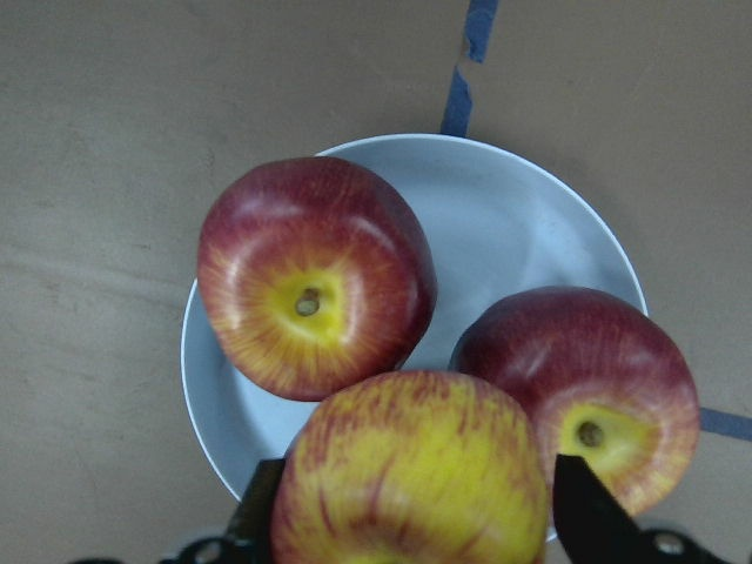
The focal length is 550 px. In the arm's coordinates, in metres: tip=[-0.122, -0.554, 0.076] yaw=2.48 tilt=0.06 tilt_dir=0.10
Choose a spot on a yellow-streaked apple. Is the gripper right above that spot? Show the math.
Yellow-streaked apple: at (414, 467)
Spot straight below the gripper: (415, 390)
Offset right in the picture: about -0.002 m
Offset up in the picture: about 0.025 m, after correcting for the viewing angle (in raw pixels, the point is below the landing spot)
Picture right, in the arm's axes = (cos(yaw), sin(yaw)) = (cos(2.48), sin(2.48)) = (-0.789, 0.614)
Picture up, in the arm's axes = (-sin(yaw), cos(yaw)) = (-0.614, -0.789)
Move = offset right * picture right + offset up * picture up = -0.002 * (-0.789, 0.614) + 0.025 * (-0.614, -0.789) = (-0.014, -0.021) m
Target = tip + move = (-0.122, -0.554) + (-0.014, -0.021) = (-0.136, -0.575) m
Distance to move = sqrt((-0.014)^2 + (-0.021)^2) = 0.025 m
Lined up (within 0.02 m)? 0.025 >= 0.02, so no
